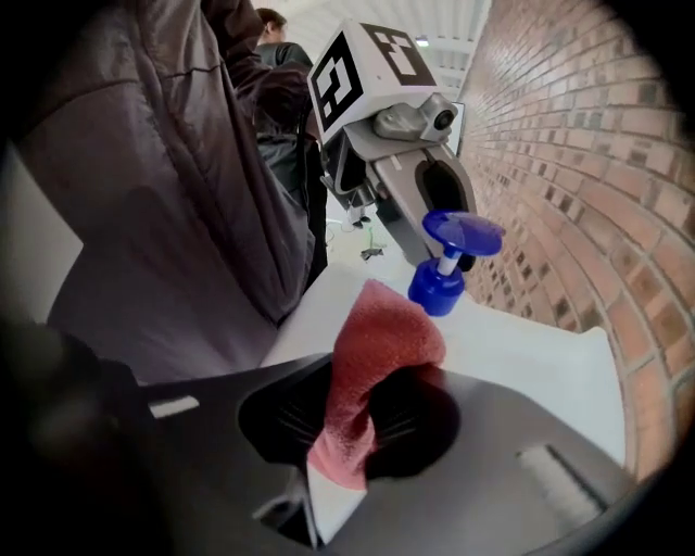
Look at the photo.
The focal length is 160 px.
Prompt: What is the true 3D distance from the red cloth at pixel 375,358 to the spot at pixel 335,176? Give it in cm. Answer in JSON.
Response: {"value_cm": 12.4}

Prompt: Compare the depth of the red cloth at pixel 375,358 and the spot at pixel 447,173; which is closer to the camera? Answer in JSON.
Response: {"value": "red cloth at pixel 375,358"}

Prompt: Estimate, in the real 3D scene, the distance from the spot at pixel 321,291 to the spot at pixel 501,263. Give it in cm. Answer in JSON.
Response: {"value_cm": 78.6}

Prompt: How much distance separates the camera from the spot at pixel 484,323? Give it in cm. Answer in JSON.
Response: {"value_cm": 18.6}

